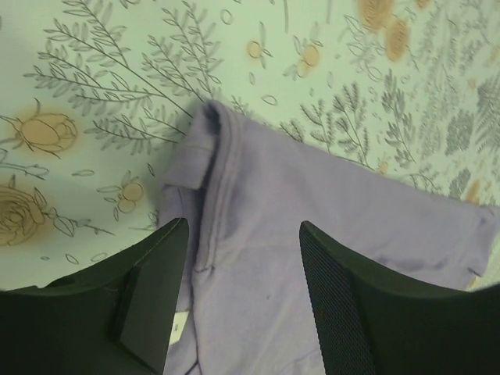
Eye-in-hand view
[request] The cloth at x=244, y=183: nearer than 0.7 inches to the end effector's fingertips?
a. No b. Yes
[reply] a
